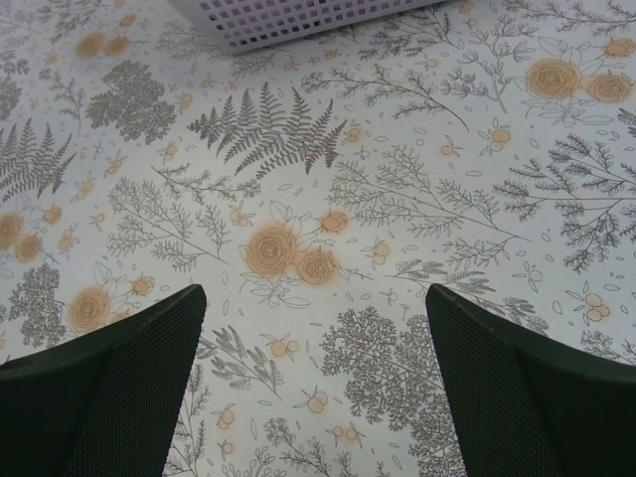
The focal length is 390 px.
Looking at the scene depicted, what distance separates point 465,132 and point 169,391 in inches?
11.34

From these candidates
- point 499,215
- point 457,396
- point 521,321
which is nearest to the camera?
point 457,396

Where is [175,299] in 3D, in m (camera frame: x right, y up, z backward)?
(-0.046, -0.018, -0.124)

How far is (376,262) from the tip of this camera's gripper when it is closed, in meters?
0.151

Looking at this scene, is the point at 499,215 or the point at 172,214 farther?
the point at 172,214

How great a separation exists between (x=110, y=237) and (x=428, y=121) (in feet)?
0.989

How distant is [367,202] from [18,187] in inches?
14.59

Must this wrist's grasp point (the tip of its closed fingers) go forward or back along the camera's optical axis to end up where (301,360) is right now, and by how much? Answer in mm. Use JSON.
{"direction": "forward", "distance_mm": 133}

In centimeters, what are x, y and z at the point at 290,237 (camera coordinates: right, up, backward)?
(-2.2, 0.5, -31.7)

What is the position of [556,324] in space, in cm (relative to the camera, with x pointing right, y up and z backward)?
(15.5, -5.3, -25.2)

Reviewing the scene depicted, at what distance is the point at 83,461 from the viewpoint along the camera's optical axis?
0.244 ft

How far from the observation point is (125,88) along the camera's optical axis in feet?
1.383

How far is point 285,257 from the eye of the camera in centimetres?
31.2

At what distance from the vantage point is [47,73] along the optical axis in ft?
1.516

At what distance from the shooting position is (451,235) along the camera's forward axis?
287mm

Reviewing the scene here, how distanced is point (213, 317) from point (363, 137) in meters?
0.193

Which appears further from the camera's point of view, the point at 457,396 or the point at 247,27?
the point at 247,27

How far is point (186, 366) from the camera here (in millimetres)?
127

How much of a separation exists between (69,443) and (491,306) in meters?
0.255

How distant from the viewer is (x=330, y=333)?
0.284 meters

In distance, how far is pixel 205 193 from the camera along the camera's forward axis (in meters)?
0.351

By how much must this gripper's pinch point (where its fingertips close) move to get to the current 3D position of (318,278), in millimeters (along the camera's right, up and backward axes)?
(1, -8, -150)

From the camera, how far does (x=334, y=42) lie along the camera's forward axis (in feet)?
1.230

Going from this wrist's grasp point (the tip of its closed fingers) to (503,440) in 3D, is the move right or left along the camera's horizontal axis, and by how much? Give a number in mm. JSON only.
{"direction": "right", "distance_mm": 43}

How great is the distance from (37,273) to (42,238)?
37 mm

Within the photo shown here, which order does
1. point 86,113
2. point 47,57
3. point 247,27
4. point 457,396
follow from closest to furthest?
1. point 457,396
2. point 247,27
3. point 86,113
4. point 47,57
